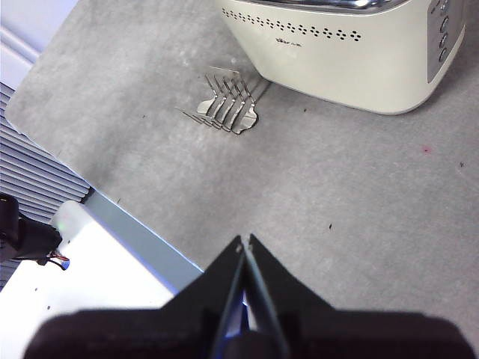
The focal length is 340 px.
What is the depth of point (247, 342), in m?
0.072
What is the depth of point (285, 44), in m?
0.361
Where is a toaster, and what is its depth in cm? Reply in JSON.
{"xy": [345, 52], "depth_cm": 31.9}
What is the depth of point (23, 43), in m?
1.290
